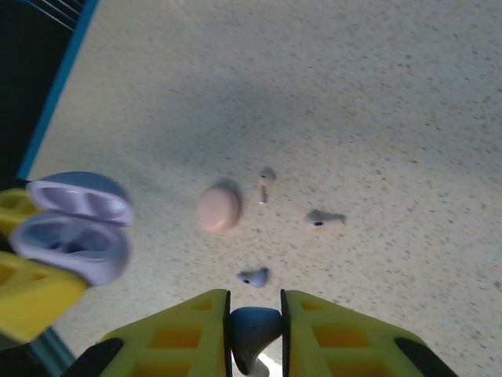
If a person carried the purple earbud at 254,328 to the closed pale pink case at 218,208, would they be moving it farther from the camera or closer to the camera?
farther
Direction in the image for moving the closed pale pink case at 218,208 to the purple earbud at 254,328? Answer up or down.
down
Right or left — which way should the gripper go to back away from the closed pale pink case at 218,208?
right
